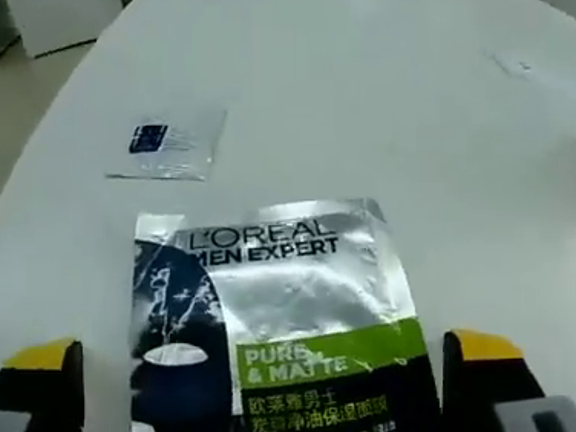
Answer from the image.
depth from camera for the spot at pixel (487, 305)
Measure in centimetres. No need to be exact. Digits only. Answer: 13
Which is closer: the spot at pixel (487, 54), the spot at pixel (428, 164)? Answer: spot at pixel (428, 164)
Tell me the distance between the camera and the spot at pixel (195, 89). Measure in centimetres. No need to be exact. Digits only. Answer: 22
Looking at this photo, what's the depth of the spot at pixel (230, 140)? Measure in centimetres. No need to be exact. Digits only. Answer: 19
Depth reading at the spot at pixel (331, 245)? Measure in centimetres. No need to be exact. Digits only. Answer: 15
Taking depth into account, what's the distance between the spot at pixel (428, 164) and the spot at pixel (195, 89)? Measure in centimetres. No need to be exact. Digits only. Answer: 17
